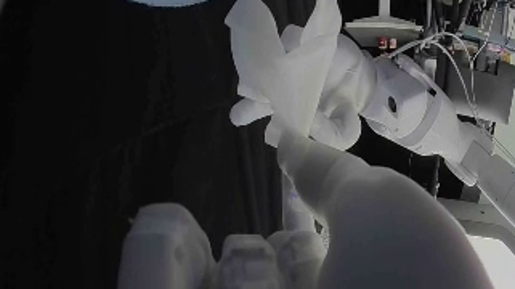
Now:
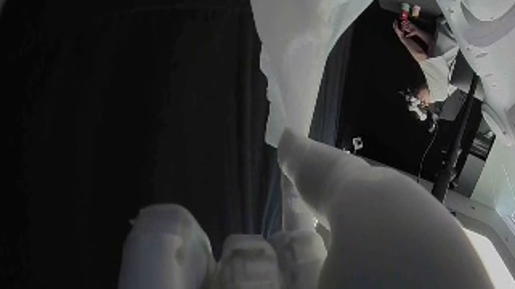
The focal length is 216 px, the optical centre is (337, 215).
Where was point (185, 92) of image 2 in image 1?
[195, 187]
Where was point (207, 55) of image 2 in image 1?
[208, 150]
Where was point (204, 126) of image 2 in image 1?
[215, 209]
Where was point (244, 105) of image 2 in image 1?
[247, 180]
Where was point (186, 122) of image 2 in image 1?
[200, 211]
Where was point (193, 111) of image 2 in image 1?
[204, 201]
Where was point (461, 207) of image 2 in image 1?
[470, 214]
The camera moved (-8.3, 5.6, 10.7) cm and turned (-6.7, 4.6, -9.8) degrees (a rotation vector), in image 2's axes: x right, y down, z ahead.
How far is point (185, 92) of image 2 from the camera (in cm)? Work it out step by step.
Match in image 1: (195, 187)
Lens distortion: too large to triangulate
Depth by eye ≈ 55.3 cm
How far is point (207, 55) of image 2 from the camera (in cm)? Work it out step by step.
Match in image 1: (208, 150)
Lens distortion: too large to triangulate
Depth by eye ≈ 58.8 cm
